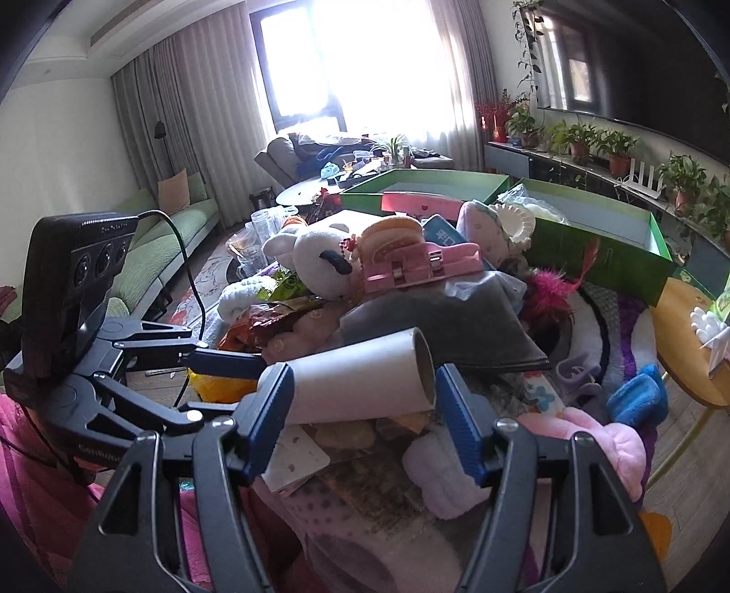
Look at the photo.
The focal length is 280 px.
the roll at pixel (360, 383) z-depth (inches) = 5.1
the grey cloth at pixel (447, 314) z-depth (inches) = 6.5
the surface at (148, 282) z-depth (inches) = 52.0
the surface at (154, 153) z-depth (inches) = 74.3
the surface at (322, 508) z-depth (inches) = 5.9
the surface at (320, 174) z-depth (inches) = 66.6
